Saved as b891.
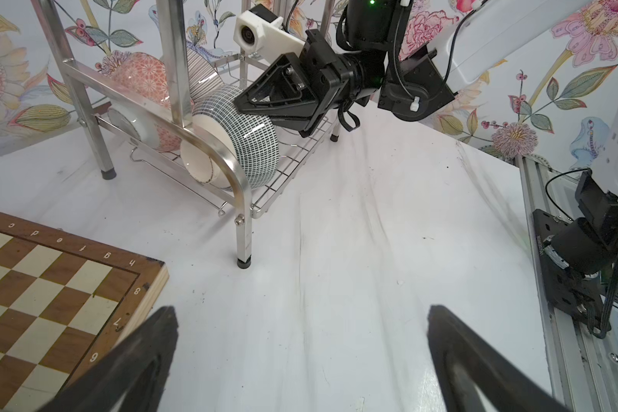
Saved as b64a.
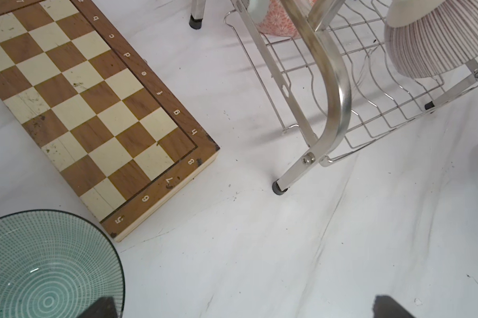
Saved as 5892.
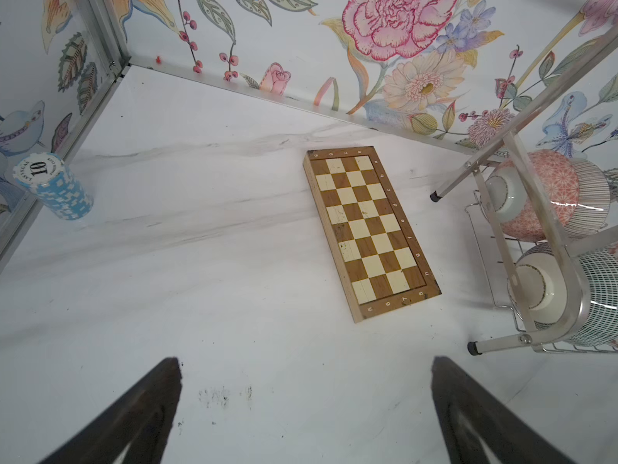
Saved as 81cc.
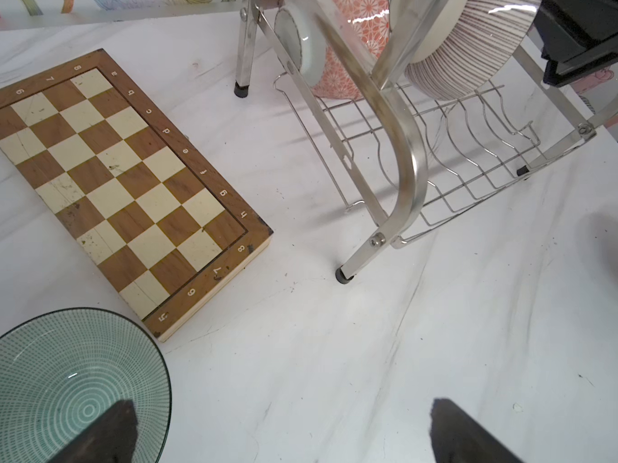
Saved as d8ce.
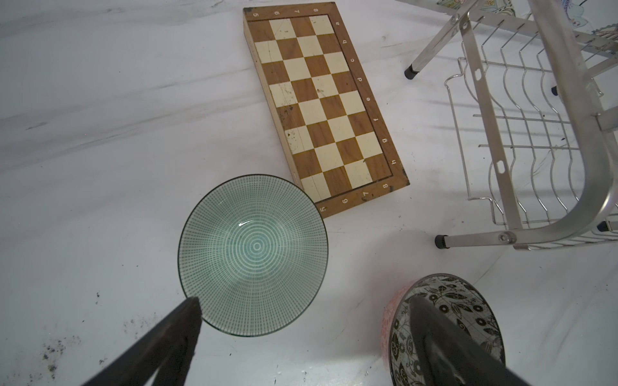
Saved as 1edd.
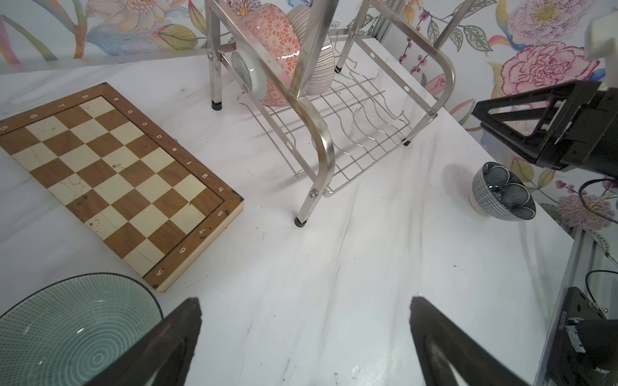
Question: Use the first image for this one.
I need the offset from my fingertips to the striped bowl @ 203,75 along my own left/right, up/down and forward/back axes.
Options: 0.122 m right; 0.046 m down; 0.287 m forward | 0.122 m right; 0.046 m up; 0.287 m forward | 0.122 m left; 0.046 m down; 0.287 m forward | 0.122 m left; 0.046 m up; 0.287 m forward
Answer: 0.122 m left; 0.046 m up; 0.287 m forward

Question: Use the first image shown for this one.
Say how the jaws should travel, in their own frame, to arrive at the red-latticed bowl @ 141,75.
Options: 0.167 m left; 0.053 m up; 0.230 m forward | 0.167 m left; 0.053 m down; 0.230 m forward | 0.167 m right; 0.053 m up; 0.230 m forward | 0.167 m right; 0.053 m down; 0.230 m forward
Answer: 0.167 m left; 0.053 m up; 0.230 m forward

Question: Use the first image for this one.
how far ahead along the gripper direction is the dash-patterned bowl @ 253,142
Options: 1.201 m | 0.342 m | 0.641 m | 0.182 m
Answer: 0.182 m

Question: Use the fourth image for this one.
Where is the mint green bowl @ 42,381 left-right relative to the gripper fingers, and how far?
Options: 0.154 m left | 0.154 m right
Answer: 0.154 m left

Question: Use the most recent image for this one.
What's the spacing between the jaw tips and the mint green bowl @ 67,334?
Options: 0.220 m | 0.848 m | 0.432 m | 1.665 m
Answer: 0.220 m

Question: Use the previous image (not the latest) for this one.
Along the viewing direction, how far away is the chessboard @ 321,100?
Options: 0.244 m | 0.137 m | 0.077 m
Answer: 0.244 m

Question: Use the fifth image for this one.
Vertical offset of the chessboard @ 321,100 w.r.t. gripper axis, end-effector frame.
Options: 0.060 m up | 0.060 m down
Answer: 0.060 m up

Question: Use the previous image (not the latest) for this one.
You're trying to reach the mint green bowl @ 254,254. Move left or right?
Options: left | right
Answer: left

